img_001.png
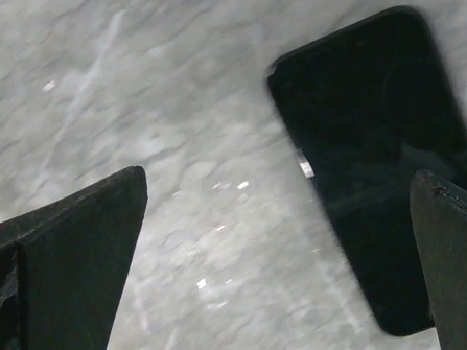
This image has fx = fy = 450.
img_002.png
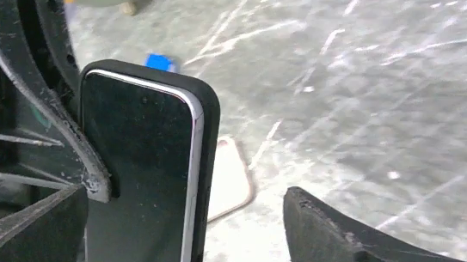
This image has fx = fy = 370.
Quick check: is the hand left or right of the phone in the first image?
left
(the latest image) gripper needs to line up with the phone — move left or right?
left
